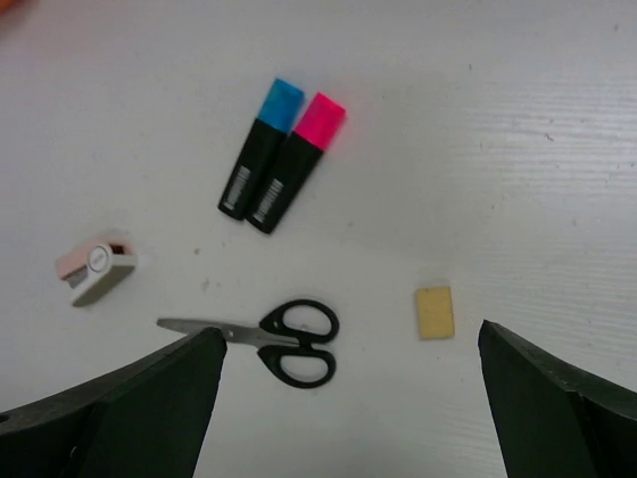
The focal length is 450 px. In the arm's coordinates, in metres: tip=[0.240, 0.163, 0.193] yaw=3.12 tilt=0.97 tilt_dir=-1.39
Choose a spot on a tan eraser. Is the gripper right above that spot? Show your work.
Tan eraser: at (435, 313)
Going straight down, the gripper lands at: (426, 319)
Gap right in the image ≈ 0.006 m
Gap up in the image ≈ 0.004 m
Image right, in the arm's axes = (cos(yaw), sin(yaw)) = (cos(3.12), sin(3.12)) = (-1.000, 0.022)
Image up, in the arm's axes = (-sin(yaw), cos(yaw)) = (-0.022, -1.000)
Move = gap right * image right + gap up * image up = 0.006 * (-1.000, 0.022) + 0.004 * (-0.022, -1.000) = (-0.006, -0.004) m
Target = tip + move = (0.240, 0.163) + (-0.006, -0.004) = (0.234, 0.159) m
Distance to move = sqrt((-0.006)^2 + (-0.004)^2) = 0.007 m
Lined up (within 0.02 m)? 0.007 < 0.02, so yes
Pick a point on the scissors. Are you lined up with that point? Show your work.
Scissors: at (274, 337)
Going straight down, the gripper lands at: (426, 319)
Gap right in the image ≈ -0.113 m
Gap up in the image ≈ -0.013 m
Image right, in the arm's axes = (cos(yaw), sin(yaw)) = (cos(3.12), sin(3.12)) = (-1.000, 0.022)
Image up, in the arm's axes = (-sin(yaw), cos(yaw)) = (-0.022, -1.000)
Move = gap right * image right + gap up * image up = -0.113 * (-1.000, 0.022) + (-0.013) * (-0.022, -1.000) = (0.113, 0.011) m
Target = tip + move = (0.240, 0.163) + (0.113, 0.011) = (0.353, 0.174) m
Distance to move = sqrt(0.113^2 + 0.011^2) = 0.114 m
Lined up (within 0.02 m)? 0.114 >= 0.02, so no
